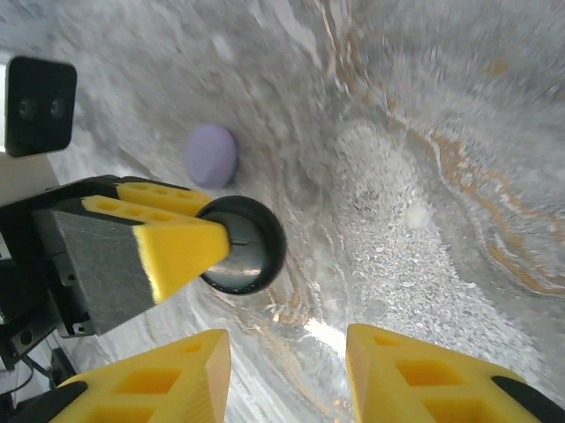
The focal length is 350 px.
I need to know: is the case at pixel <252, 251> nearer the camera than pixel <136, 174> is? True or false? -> True.
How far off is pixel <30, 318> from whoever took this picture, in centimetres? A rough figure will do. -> 15 centimetres, roughly.
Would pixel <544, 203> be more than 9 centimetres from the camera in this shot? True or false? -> True.
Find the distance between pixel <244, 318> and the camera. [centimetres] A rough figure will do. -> It's 26 centimetres away.
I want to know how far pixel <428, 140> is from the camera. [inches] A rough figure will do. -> Roughly 7 inches.
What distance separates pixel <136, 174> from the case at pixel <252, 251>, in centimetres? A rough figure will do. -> Looks like 26 centimetres.
